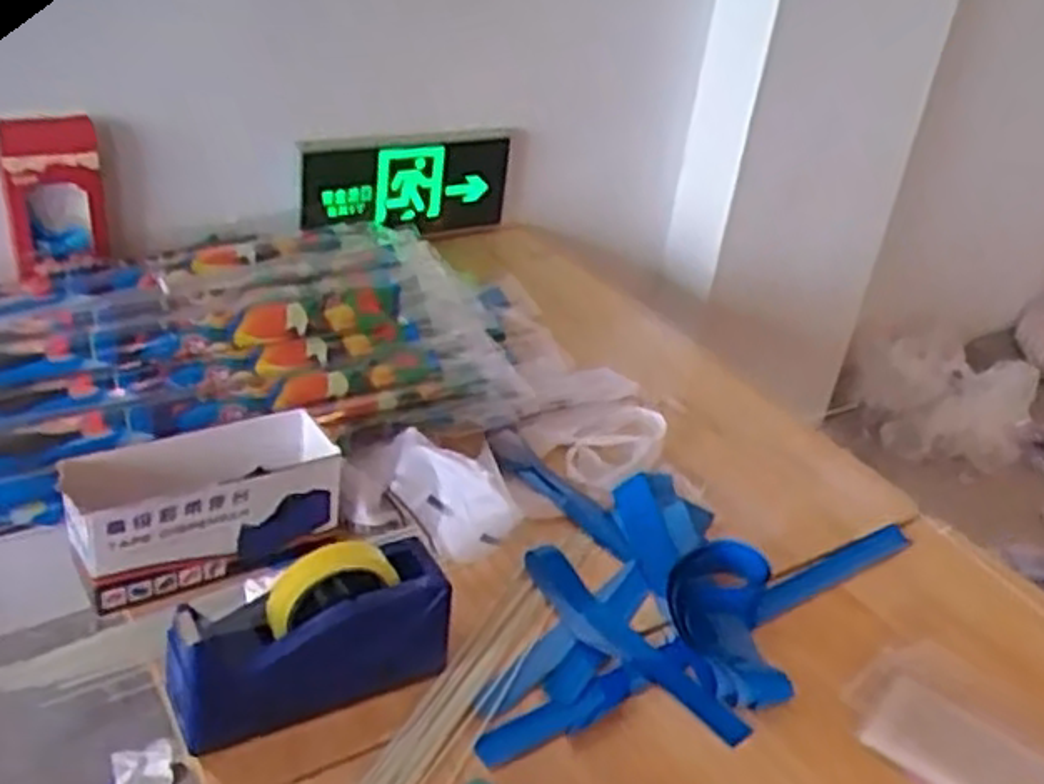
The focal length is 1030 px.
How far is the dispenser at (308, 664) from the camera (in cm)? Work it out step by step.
Opposite edges: (165, 688), (452, 593)
Real size ≈ 22.6 cm
Size in the image = √((452 - 165)² + (688 - 593)²) = 302 px
Distance from the camera = focal length × real size / size in the image = 1030 × 22.6 / 302 = 77.1 cm
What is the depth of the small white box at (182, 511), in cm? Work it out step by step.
Opposite edges: (68, 542), (341, 472)
Real size ≈ 24.0 cm
Size in the image = √((341 - 68)² + (542 - 472)²) = 282 px
Distance from the camera = focal length × real size / size in the image = 1030 × 24.0 / 282 = 87.7 cm
